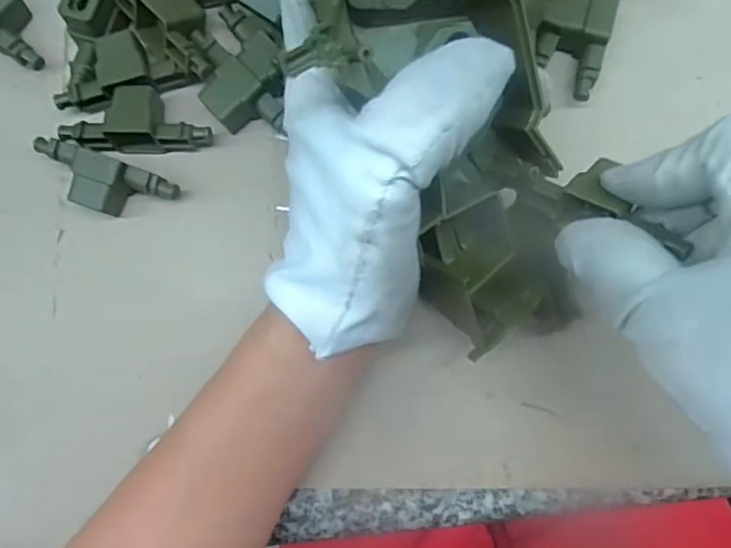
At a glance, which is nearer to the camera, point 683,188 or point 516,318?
point 683,188

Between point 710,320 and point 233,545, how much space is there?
182 millimetres

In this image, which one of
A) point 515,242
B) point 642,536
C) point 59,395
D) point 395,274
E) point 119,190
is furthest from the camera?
point 59,395

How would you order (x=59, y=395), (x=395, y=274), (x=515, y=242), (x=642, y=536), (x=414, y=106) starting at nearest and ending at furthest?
(x=414, y=106)
(x=395, y=274)
(x=515, y=242)
(x=642, y=536)
(x=59, y=395)

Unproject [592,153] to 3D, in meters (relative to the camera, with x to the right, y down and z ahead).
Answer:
(0.110, -0.057, 0.296)

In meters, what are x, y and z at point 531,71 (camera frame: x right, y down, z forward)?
(0.055, -0.067, 0.207)

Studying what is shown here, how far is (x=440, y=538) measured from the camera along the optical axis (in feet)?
1.186

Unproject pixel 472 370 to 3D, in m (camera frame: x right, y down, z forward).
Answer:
(0.048, 0.043, 0.264)

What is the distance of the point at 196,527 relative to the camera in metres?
0.211

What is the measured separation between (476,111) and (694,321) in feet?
0.280

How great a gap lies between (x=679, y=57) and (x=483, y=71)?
16.2cm

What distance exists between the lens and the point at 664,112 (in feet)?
0.953

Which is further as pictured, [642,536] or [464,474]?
[642,536]

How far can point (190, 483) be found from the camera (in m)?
0.211

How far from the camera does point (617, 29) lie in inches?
11.67

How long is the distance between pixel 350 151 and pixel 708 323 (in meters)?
0.111

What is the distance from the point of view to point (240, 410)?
213mm

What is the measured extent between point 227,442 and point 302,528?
0.237ft

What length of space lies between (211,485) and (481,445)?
11.6 cm

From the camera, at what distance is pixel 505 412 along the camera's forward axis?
26.1 cm

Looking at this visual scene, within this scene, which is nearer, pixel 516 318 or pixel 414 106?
pixel 414 106

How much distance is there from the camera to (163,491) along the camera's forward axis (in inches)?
8.28

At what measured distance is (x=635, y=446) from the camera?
0.254m
